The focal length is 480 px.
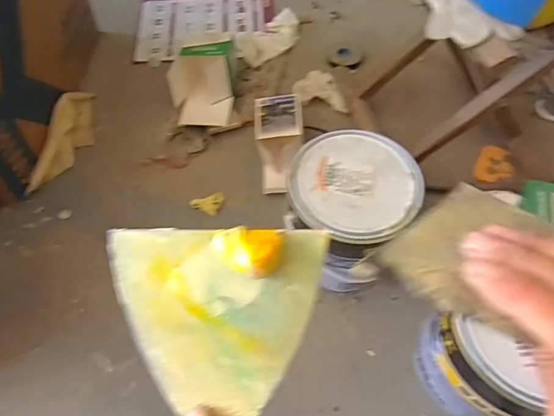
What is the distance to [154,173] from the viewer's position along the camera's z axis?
2.491 feet

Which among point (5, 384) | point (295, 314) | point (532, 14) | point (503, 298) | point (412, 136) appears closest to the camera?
point (503, 298)

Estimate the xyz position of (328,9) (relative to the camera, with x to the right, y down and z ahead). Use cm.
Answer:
(10.6, -41.3, 97.9)

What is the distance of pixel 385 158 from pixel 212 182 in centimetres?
28.5

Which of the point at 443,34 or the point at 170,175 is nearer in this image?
the point at 443,34

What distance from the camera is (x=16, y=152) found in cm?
67.7

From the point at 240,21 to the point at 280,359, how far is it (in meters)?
0.837

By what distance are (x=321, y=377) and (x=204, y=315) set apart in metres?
0.400

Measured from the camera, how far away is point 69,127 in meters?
0.763

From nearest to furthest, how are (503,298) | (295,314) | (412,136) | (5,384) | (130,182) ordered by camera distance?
(503,298) < (295,314) < (5,384) < (130,182) < (412,136)

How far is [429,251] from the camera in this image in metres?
0.244

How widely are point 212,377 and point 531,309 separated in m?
0.158

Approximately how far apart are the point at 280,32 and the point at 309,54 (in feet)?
0.272

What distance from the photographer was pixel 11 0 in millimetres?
611

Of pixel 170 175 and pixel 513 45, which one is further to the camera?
pixel 170 175

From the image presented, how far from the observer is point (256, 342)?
0.859 ft

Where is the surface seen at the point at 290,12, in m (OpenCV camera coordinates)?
(0.027, -0.397, 0.949)

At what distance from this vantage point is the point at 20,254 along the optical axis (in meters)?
0.682

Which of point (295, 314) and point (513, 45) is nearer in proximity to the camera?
point (295, 314)

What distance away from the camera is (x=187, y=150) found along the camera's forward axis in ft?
2.576

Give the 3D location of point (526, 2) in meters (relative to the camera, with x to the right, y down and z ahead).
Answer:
(0.235, -0.196, 0.462)

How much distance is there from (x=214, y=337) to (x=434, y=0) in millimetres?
423

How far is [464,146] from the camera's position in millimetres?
774
